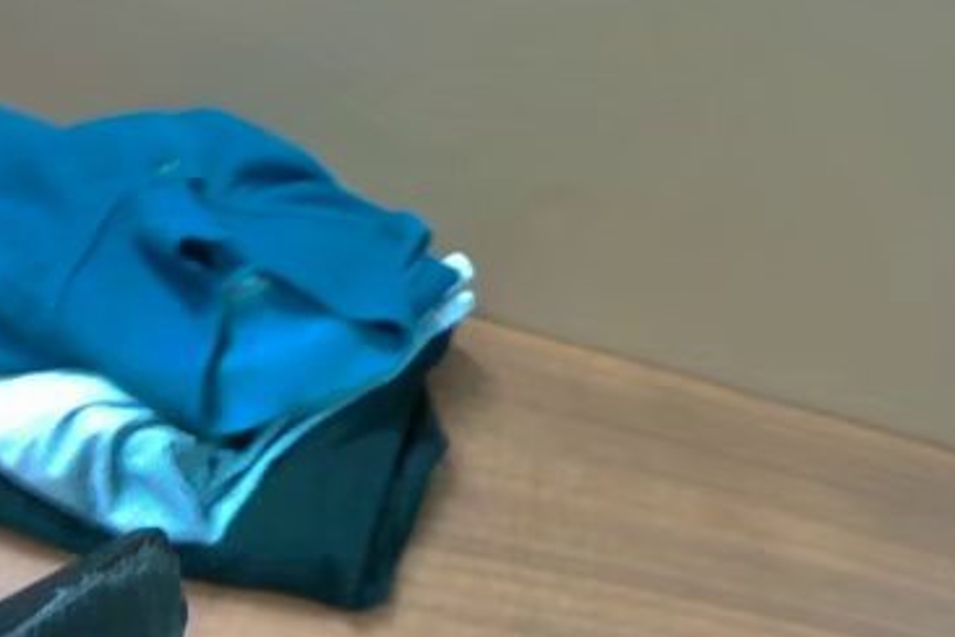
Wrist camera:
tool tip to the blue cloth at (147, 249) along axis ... 12.1 in
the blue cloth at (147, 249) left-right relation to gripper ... Left
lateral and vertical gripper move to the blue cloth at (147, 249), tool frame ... 8.8 in left, then 3.9 in down
